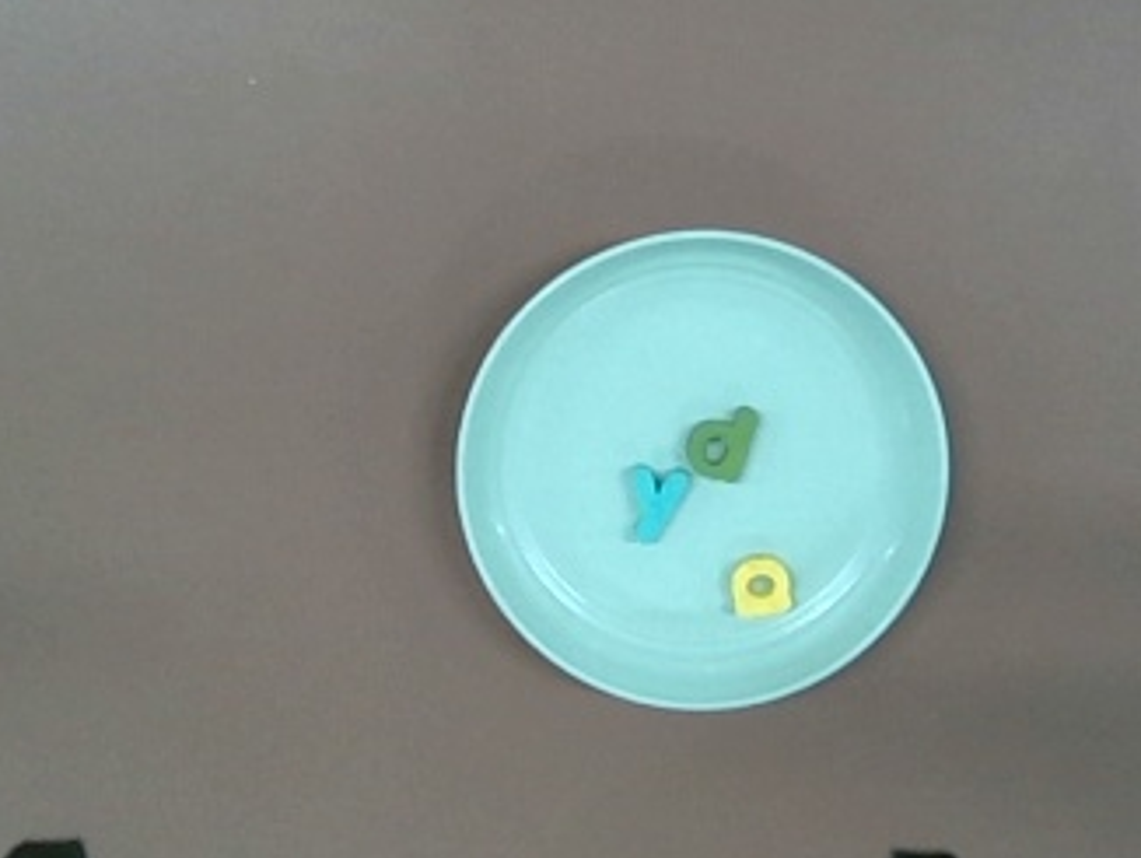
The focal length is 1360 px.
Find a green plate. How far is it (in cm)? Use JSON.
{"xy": [565, 590], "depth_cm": 57.4}
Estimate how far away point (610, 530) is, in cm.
57.3
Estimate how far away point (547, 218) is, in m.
0.556
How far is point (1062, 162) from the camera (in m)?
0.547
